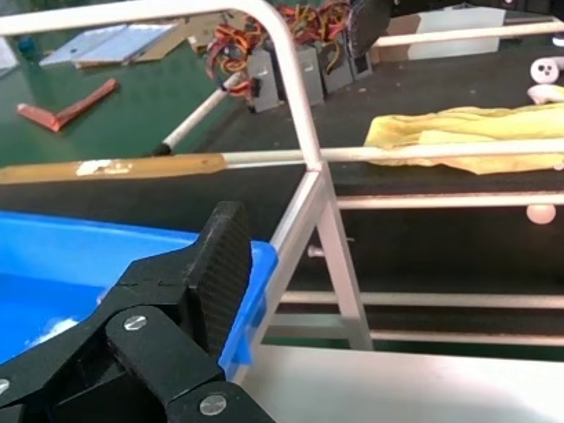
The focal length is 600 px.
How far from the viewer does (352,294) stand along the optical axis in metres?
0.927

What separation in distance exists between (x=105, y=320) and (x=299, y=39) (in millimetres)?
1539

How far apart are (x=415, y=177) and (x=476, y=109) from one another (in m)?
0.254

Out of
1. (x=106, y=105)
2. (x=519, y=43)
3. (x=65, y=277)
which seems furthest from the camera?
(x=106, y=105)

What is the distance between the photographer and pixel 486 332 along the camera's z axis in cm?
129.5

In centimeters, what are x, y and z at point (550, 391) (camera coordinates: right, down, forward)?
(32.8, 22.4, 69.5)

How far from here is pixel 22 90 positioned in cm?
484.1

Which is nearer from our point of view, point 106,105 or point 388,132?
point 388,132

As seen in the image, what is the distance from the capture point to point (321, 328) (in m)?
1.090

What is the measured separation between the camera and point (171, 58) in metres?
5.048

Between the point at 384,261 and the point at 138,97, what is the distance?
3.273 metres

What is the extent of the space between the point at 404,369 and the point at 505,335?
0.593m

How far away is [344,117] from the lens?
1468 millimetres

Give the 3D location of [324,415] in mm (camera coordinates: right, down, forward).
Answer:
(55, 253, 757)

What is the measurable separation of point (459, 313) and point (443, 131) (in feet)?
1.493

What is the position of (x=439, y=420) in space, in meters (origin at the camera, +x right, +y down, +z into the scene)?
(0.189, 0.253, 0.708)

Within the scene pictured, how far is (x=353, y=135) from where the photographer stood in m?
1.373

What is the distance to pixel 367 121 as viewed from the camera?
4.629 ft

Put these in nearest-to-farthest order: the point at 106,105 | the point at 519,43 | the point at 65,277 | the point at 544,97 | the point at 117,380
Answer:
the point at 117,380
the point at 65,277
the point at 544,97
the point at 519,43
the point at 106,105

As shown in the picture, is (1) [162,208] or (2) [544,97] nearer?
(1) [162,208]

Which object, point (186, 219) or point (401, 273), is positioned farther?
point (401, 273)

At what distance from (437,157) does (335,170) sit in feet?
0.730

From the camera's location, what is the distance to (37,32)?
0.848 metres
